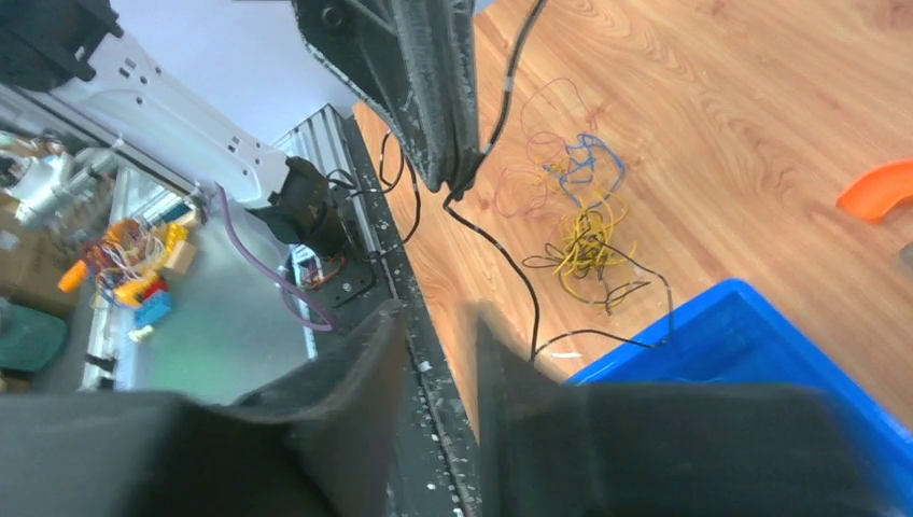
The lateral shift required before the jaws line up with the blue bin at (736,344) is 23.4 centimetres right.
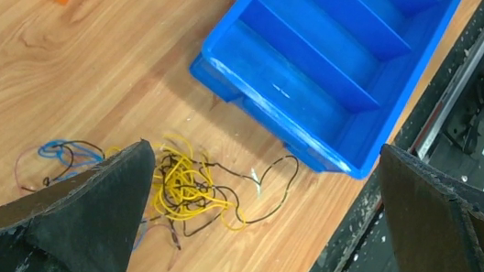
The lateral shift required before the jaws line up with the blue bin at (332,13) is 7.8 centimetres right.
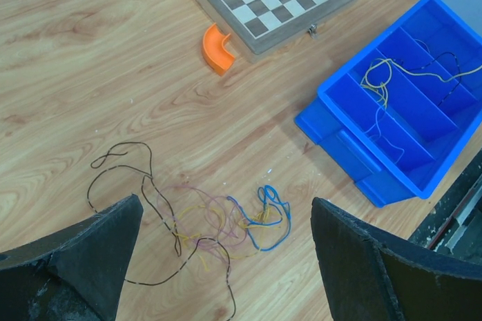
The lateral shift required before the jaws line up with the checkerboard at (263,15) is 6.0 centimetres right.
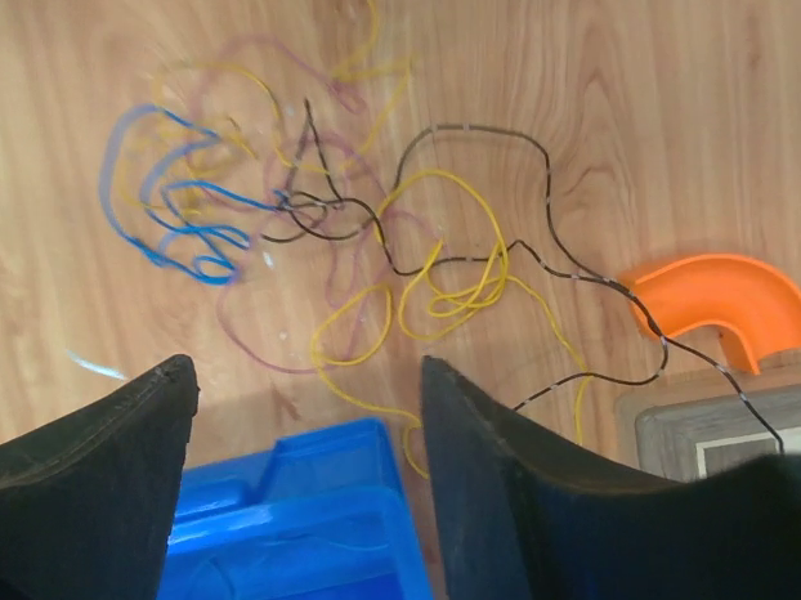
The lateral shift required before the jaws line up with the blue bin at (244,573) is 3.7 centimetres left.
